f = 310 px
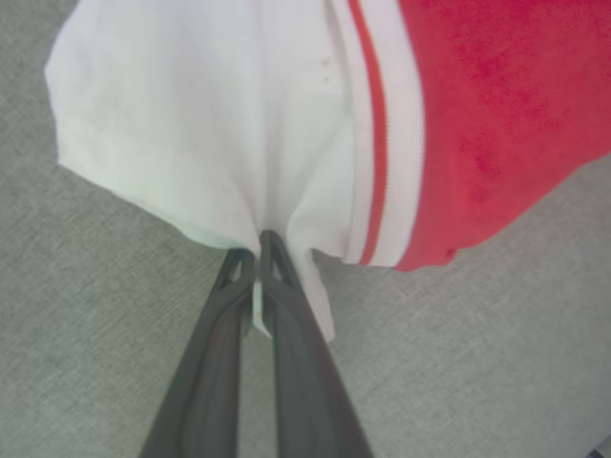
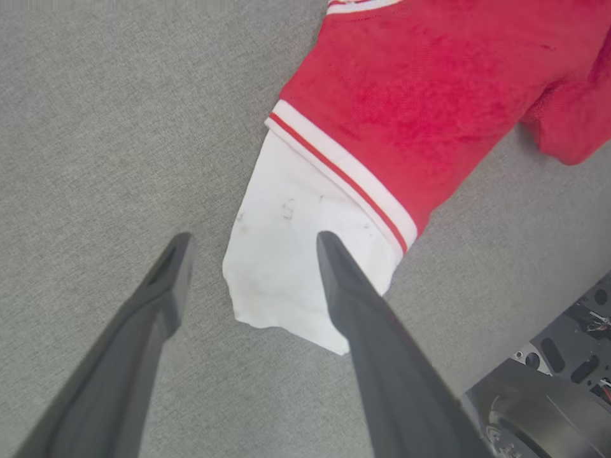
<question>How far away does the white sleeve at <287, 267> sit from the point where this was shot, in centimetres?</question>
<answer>Approx. 20.4 cm</answer>
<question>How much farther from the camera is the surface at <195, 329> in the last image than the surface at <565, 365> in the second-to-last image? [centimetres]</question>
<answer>4.4 cm</answer>
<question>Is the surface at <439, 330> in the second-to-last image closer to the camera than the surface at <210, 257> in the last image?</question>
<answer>Yes</answer>
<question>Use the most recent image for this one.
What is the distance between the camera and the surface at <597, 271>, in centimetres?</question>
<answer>Approx. 27.6 cm</answer>
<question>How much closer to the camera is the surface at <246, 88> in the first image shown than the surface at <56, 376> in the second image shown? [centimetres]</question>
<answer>8.6 cm</answer>
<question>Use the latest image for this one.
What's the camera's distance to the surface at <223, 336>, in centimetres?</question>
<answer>Approx. 20.4 cm</answer>
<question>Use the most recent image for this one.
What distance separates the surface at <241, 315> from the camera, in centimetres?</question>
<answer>Approx. 20.5 cm</answer>
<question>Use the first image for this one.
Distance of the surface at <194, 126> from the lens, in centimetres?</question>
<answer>Approx. 9.5 cm</answer>
